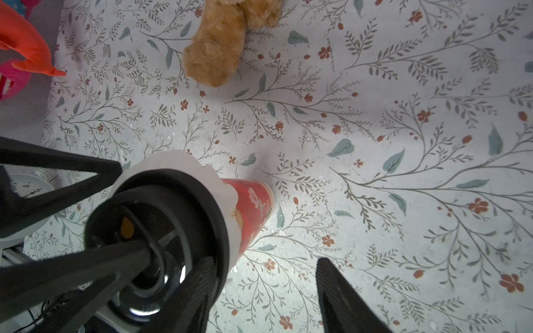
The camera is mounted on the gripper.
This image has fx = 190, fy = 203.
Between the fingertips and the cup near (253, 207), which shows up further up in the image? the cup near (253, 207)
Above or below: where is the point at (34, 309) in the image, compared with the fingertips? below
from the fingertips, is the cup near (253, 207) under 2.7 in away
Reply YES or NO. NO
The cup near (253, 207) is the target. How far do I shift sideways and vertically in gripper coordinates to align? 0.5 in to the left, 1.2 in down
